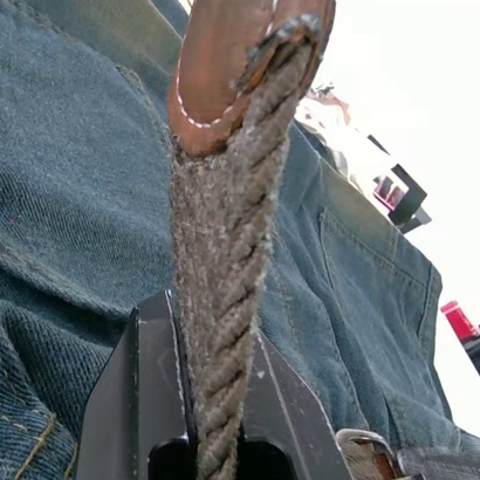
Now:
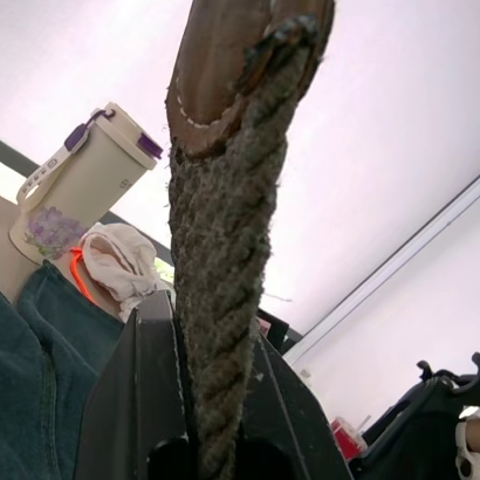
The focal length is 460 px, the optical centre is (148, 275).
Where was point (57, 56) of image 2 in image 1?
out of view
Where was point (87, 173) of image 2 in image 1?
out of view
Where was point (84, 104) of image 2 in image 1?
out of view
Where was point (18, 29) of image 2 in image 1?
out of view
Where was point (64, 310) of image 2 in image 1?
hidden
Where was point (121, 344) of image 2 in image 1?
on the gripper
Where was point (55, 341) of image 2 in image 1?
hidden
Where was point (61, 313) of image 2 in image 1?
hidden
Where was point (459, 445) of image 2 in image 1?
out of view
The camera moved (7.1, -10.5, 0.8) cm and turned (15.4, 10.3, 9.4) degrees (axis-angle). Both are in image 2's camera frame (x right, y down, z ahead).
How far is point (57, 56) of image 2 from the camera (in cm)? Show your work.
Match in image 1: out of view, so can't triangulate
Depth ≈ 70.3 cm
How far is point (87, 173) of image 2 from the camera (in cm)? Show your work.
Match in image 1: out of view, so can't triangulate
Depth ≈ 48.2 cm
